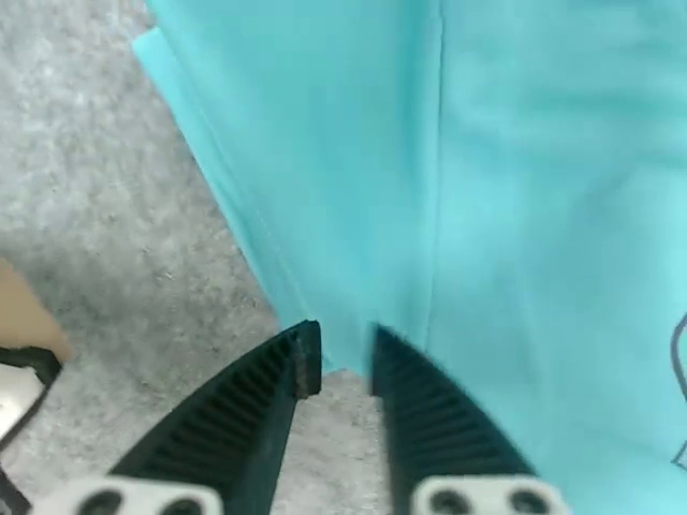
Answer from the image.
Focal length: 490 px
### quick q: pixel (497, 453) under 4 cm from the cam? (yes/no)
no

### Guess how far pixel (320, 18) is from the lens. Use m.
~0.137 m

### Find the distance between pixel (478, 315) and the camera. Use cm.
~16.8 cm

